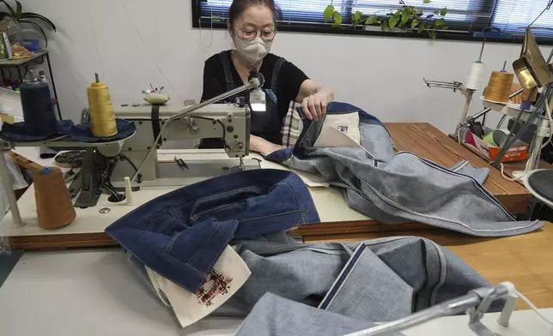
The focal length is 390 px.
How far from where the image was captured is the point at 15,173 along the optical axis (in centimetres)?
152

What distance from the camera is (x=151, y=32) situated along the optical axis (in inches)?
92.4

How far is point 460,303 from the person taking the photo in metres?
0.61

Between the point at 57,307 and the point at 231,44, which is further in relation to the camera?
the point at 231,44

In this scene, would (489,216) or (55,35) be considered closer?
(489,216)

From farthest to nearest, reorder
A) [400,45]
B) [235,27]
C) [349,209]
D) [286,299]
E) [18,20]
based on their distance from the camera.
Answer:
[400,45] → [18,20] → [235,27] → [349,209] → [286,299]

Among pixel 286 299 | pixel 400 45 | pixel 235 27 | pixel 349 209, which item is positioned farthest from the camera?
pixel 400 45

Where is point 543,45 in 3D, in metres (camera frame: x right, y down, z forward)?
(1.92, -0.89, 2.83)

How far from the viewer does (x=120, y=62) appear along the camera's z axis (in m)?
2.38

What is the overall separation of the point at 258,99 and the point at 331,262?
0.59m

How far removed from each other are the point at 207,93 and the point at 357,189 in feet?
3.11

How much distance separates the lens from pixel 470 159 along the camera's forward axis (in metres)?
1.57

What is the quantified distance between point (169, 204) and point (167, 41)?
5.53 feet

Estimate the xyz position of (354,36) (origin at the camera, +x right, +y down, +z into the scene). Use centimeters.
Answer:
(51, -86, 255)

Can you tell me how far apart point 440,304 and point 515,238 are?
0.60 metres

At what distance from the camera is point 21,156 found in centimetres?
123

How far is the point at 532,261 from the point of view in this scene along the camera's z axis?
1.00 m

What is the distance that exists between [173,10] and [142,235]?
1.84 metres

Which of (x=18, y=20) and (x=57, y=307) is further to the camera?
(x=18, y=20)

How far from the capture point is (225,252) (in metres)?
0.84

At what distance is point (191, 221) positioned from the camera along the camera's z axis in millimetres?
977

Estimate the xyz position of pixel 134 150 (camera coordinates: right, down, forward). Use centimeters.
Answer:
(-43, -5, 120)

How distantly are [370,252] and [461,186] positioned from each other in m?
0.46
